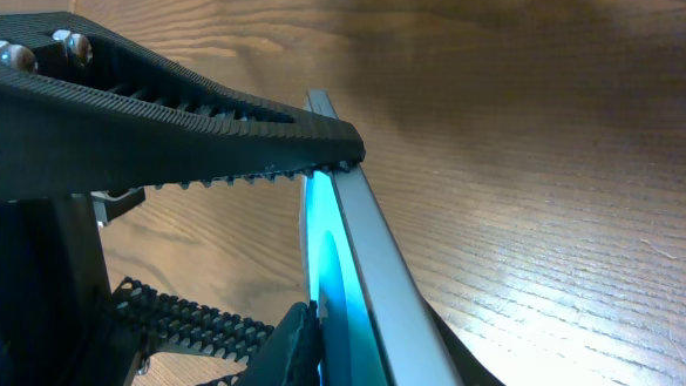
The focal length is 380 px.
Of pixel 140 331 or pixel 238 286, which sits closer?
pixel 140 331

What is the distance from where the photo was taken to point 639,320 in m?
0.164

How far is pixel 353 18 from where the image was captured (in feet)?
0.867

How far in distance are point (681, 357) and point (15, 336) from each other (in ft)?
0.771

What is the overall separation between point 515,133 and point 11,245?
20.7 cm

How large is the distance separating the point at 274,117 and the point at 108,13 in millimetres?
590

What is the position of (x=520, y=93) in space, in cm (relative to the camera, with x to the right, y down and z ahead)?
(9.2, -5.2, 19.6)

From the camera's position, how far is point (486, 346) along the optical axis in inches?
8.02

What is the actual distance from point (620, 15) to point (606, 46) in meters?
0.014

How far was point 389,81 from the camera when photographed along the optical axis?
24.5cm

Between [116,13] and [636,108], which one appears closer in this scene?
[636,108]

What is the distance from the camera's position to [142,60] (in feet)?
0.275

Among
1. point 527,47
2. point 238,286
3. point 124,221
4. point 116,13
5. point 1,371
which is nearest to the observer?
point 1,371

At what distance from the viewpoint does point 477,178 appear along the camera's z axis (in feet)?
0.686

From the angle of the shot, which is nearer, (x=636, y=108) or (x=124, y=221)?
(x=636, y=108)

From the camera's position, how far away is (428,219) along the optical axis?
226 millimetres

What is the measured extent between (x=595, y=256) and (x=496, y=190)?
54 millimetres

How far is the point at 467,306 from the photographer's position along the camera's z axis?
0.691ft

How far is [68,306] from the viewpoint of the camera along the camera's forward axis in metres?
0.113

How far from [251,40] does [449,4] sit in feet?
0.597

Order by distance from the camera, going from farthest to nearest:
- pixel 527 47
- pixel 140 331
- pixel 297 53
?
pixel 297 53 > pixel 527 47 > pixel 140 331

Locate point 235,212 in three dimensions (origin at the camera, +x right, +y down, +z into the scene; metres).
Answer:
(-0.096, 0.018, 0.339)

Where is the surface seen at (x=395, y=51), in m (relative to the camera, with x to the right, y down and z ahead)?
(0.034, -0.091, 0.243)
